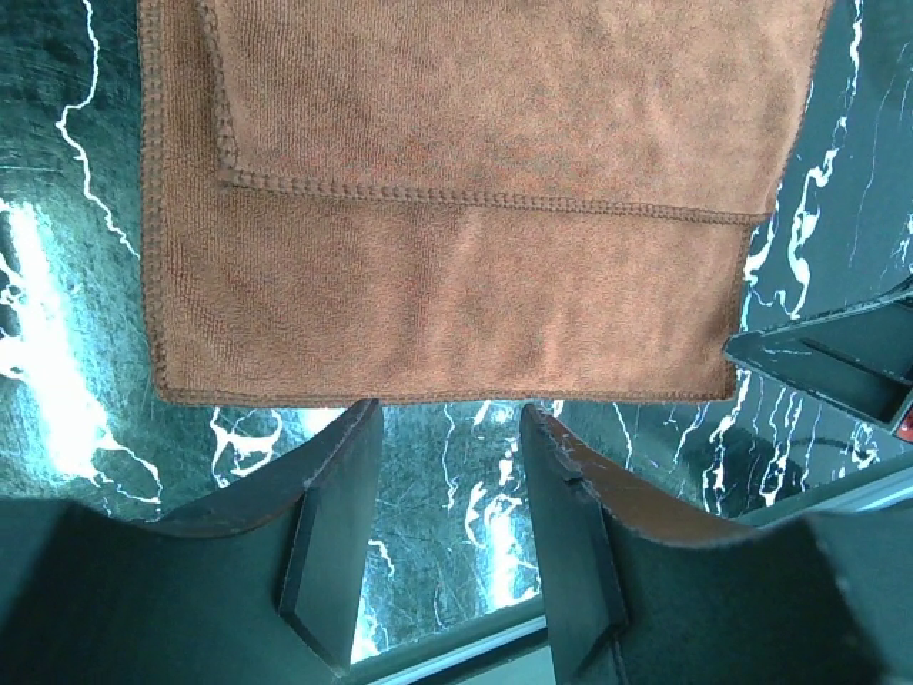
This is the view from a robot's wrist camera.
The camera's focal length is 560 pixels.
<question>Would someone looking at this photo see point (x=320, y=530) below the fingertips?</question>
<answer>Yes.</answer>
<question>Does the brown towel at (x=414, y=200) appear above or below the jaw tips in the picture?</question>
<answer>Above.</answer>
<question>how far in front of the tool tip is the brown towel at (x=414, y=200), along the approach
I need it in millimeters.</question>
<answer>100 mm.</answer>
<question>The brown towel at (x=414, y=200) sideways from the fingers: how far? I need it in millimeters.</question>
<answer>Left 16 mm.</answer>
